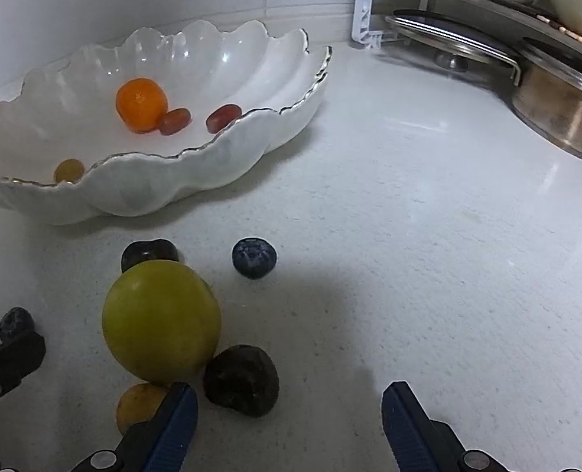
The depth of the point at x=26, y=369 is twelve centimetres.
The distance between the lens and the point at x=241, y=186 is twenty-four centimetres.
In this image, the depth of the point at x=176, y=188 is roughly eighteen centimetres.
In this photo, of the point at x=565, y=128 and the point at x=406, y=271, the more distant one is the point at x=565, y=128.
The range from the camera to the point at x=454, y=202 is twenty-three centimetres.
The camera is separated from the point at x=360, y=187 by twenty-four centimetres.
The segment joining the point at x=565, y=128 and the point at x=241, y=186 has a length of thirty-five centimetres.
